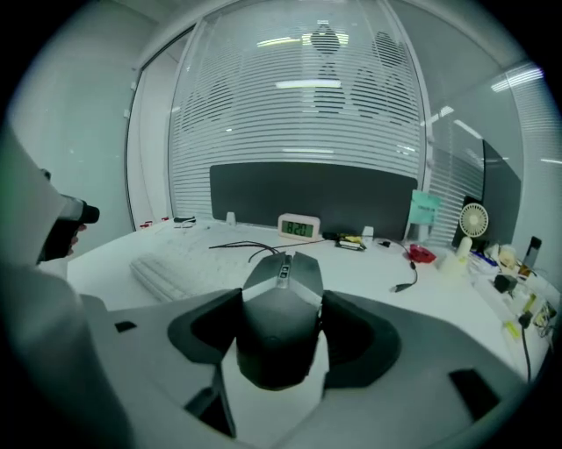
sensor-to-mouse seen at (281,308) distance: 7 cm
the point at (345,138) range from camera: 40 cm
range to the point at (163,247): 32 cm
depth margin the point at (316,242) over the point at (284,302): 35 cm
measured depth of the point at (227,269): 27 cm
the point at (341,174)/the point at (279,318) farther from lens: the point at (341,174)
